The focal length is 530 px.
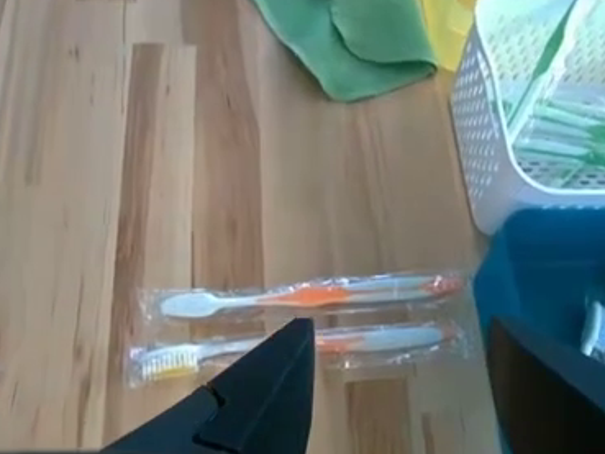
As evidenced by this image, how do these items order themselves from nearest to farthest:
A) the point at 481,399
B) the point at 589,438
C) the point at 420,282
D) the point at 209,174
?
the point at 589,438, the point at 481,399, the point at 420,282, the point at 209,174

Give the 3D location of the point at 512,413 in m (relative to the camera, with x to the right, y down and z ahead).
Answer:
(0.037, 0.033, 0.088)

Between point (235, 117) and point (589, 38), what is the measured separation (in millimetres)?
255

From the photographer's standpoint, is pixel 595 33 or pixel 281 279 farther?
pixel 595 33

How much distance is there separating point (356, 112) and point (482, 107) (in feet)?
0.32

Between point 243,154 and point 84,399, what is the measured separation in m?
0.18

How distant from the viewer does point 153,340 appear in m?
0.31

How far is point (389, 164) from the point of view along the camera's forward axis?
1.215 ft

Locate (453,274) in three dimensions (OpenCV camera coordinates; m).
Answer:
(0.099, 0.031, 0.338)

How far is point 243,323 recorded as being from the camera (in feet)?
1.04

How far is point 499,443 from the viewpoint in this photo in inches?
11.67

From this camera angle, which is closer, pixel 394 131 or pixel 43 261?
pixel 43 261

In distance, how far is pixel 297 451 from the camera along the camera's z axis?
0.09 metres

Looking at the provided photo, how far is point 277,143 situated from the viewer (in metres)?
0.37

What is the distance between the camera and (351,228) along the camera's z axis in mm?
348

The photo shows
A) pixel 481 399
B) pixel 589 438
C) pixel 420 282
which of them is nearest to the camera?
pixel 589 438

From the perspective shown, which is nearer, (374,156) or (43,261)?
(43,261)

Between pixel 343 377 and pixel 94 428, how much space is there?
136 millimetres

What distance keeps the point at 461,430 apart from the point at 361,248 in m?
0.13

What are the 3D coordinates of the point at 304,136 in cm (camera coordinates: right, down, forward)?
(0.2, -6.3, 37.5)

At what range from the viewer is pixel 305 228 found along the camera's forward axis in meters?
0.35

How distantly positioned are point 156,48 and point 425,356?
0.28 m

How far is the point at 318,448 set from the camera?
29.1 centimetres
